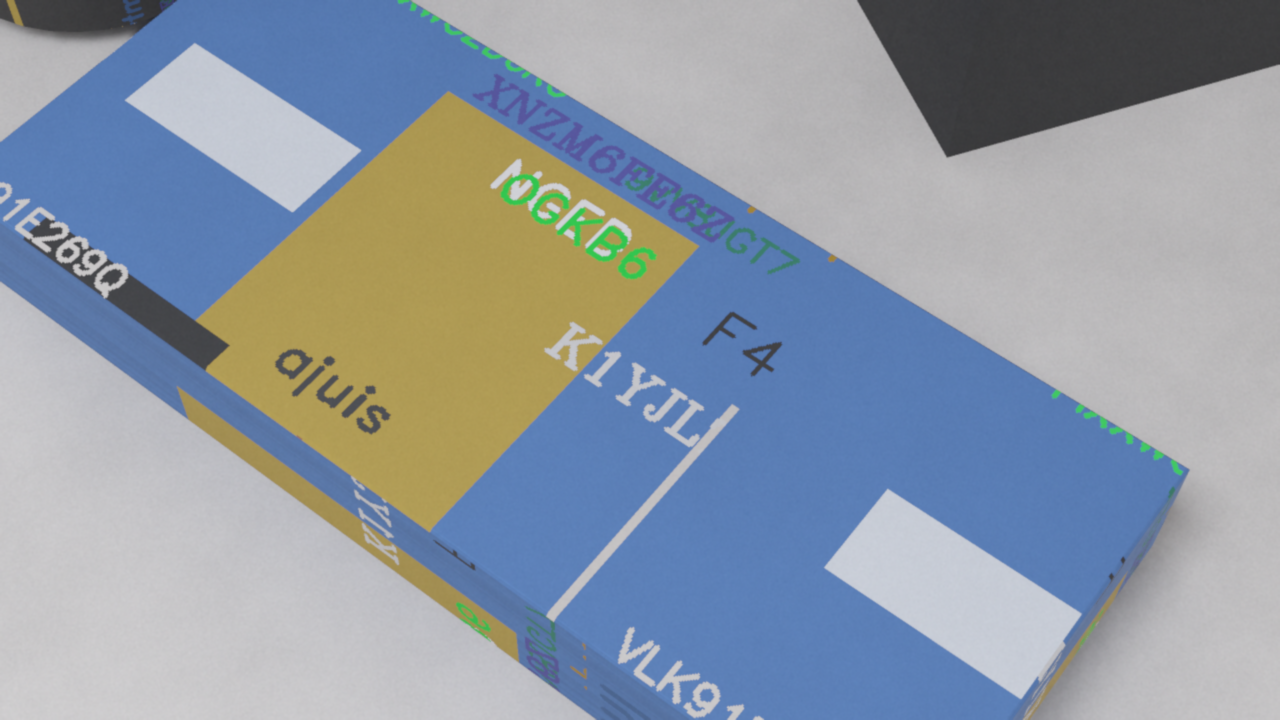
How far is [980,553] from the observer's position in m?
0.375

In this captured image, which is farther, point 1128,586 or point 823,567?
point 1128,586

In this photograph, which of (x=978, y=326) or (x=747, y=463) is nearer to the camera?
(x=747, y=463)

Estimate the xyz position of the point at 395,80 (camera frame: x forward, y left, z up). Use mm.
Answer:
(441, 56, 64)

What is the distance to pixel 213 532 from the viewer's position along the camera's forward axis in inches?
16.31

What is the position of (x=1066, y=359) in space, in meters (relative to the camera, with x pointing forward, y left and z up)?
(0.442, -0.098, 0.000)

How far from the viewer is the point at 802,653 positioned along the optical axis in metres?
0.363

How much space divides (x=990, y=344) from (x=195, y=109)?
7.46 inches

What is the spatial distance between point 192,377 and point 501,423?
69 millimetres

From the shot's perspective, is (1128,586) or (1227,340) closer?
(1128,586)

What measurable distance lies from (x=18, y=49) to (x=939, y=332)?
9.81 inches

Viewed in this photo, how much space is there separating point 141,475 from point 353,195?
0.077m

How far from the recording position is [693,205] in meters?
0.422

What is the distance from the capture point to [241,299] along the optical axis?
406 mm

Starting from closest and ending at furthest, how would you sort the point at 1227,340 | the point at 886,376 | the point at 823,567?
the point at 823,567, the point at 886,376, the point at 1227,340

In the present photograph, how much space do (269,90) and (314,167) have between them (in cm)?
2.6

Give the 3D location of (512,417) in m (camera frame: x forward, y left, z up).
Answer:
(0.391, 0.026, -0.012)

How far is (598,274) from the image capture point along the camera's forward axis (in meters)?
0.411

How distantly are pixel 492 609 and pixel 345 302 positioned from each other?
0.073m

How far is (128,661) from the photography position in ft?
1.304

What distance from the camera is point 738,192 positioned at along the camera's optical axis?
0.468m

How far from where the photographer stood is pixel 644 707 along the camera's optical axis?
367 mm

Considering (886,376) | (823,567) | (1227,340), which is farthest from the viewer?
(1227,340)
